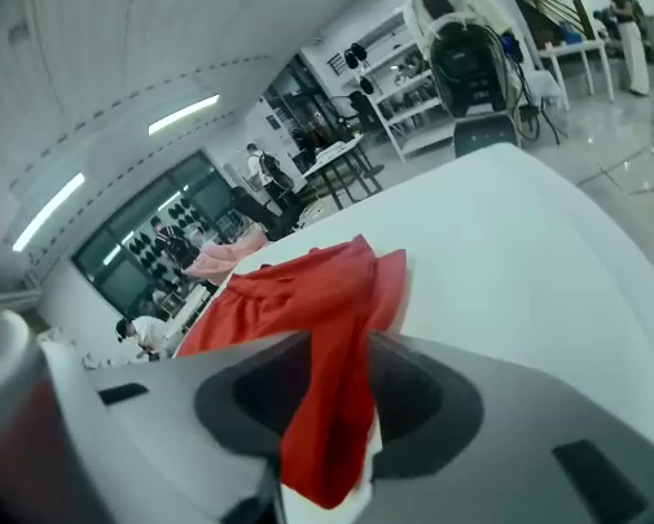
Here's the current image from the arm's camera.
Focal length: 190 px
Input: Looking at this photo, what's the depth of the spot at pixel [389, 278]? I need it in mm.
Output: The camera is 186 mm from the spot at pixel [389, 278].
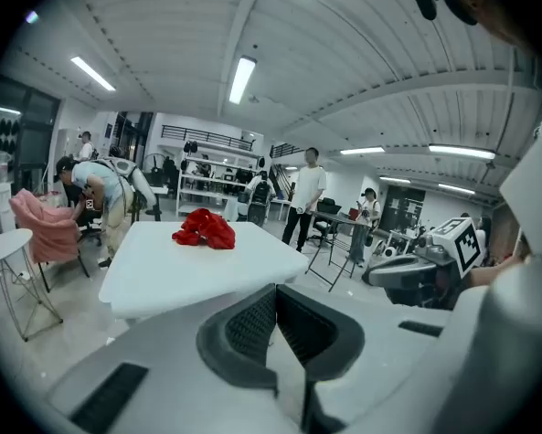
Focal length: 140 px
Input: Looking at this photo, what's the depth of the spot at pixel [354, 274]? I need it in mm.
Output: The camera is 2049 mm from the spot at pixel [354, 274].
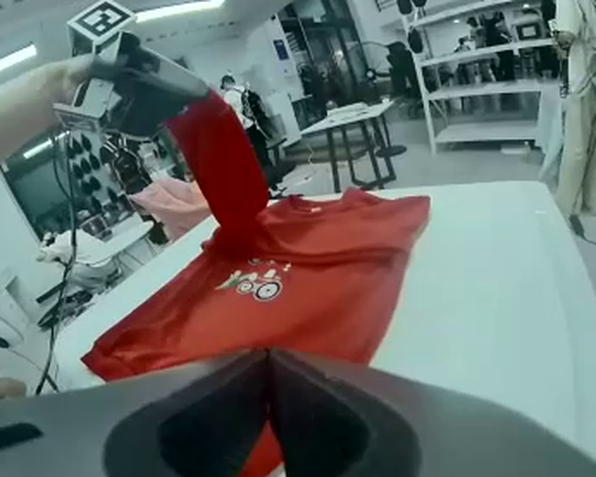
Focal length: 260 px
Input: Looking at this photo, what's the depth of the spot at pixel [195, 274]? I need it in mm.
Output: The camera is 450 mm from the spot at pixel [195, 274].
